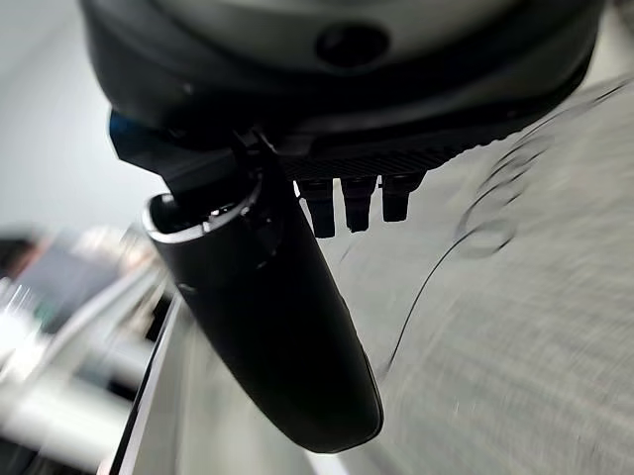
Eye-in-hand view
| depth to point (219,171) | 60 mm |
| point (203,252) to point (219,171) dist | 17 mm |
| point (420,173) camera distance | 95 mm |
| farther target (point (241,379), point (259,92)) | Point (241,379) |
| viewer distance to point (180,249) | 63 mm |
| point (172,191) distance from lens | 62 mm |
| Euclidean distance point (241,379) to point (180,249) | 44 mm |
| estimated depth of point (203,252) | 64 mm |
